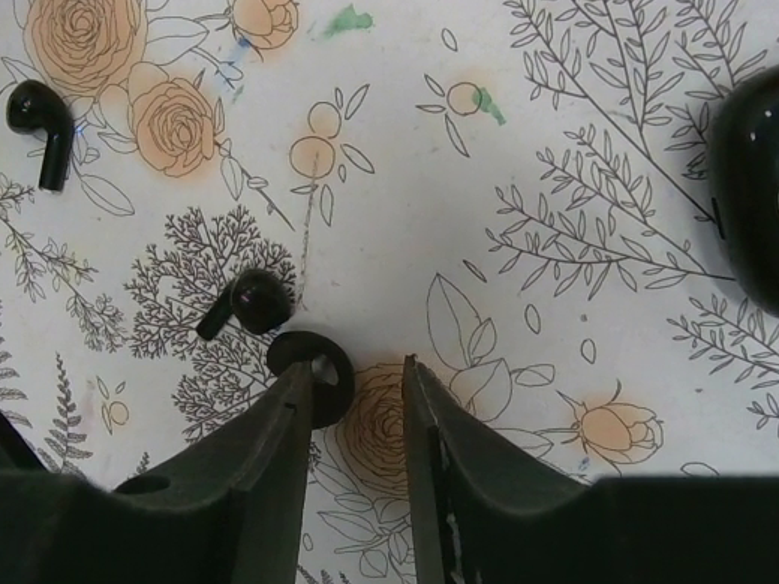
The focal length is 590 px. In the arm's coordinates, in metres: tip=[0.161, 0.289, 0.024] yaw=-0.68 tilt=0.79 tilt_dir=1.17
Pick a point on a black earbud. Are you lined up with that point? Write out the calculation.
Black earbud: at (35, 107)
Spot straight below the gripper: (370, 365)
Error right in the picture ≈ -0.095 m
Error up in the picture ≈ 0.072 m
Picture right, in the arm's axes = (cos(yaw), sin(yaw)) = (cos(-0.68), sin(-0.68)) = (0.778, -0.629)
Picture up, in the arm's axes = (-sin(yaw), cos(yaw)) = (0.629, 0.778)
Move = error right × picture right + error up × picture up = -0.095 × (0.778, -0.629) + 0.072 × (0.629, 0.778) = (-0.029, 0.116) m
New position = tip + move = (0.161, 0.289) + (-0.029, 0.116) = (0.132, 0.405) m
Distance to move = √((-0.029)² + 0.116²) = 0.120 m
Lined up (within 0.02 m)? 0.120 ≥ 0.02, so no
